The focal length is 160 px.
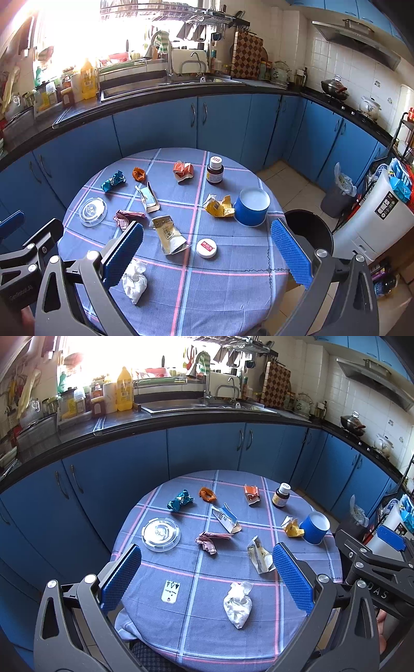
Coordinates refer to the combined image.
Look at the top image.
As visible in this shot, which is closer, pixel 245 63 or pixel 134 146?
pixel 134 146

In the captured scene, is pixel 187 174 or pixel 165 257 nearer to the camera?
pixel 165 257

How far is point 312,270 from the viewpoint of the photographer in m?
0.057

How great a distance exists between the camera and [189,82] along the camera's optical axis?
90.3cm

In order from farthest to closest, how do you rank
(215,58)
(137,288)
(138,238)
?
(215,58) > (137,288) > (138,238)

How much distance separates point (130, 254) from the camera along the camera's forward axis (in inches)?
3.29

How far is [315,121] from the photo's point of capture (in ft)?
3.634

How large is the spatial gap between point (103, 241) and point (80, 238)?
0.229 feet

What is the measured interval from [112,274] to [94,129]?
22.72 inches

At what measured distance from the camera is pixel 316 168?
125.6cm

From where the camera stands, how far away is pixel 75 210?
31.8 cm

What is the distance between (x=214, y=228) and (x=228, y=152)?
2.406 feet

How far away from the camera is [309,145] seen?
1252 mm

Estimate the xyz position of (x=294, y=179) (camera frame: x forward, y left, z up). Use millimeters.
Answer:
(1401, -865, -33)

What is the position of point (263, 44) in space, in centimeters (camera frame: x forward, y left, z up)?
(117.5, -60.3, 138.7)

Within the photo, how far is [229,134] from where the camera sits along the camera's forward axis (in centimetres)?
90.4

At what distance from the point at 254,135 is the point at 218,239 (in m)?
0.918
